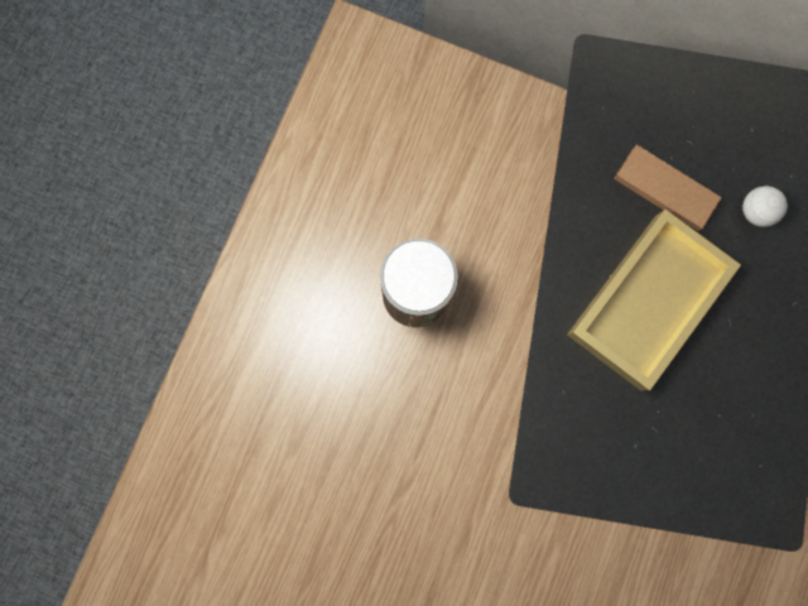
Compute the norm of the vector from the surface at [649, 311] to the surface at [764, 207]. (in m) 0.15
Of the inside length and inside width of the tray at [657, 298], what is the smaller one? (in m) 0.07
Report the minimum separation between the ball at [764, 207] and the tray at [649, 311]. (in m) 0.05
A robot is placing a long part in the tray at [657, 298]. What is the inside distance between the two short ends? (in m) 0.14
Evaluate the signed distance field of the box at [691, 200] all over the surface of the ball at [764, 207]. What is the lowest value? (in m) 0.02
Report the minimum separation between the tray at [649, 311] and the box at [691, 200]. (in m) 0.01
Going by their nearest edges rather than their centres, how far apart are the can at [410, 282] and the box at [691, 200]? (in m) 0.20
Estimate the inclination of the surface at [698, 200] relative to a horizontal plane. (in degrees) 0
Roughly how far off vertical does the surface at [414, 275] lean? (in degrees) 90
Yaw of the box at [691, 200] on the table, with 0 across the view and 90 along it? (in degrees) 33
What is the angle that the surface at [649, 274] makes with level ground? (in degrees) 0
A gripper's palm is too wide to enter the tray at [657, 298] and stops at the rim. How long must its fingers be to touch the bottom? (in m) 0.02
